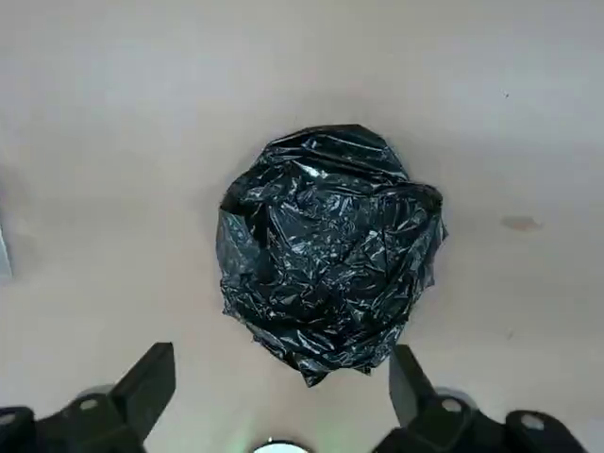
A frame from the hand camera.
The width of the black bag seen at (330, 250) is 32.8 cm.
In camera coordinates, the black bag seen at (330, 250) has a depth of 56.8 cm.
